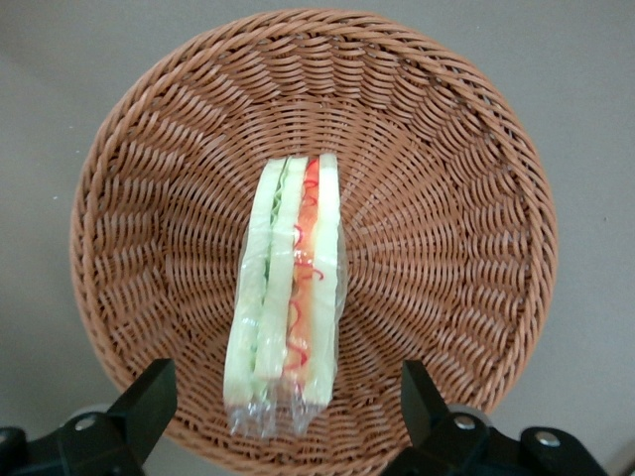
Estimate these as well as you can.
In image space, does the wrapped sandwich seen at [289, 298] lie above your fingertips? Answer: yes
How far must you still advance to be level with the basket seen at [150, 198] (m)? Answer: 0.109 metres
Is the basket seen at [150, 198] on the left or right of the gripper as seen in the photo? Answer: left
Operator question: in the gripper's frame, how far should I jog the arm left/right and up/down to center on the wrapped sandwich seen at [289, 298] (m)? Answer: left by 0.002 metres, up by 0.023 metres
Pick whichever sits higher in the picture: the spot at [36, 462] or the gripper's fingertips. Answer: the gripper's fingertips
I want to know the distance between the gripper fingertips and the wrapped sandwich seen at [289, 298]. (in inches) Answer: 1.3 inches
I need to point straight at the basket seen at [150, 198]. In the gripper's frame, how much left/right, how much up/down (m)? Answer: left by 0.102 metres, up by 0.065 metres
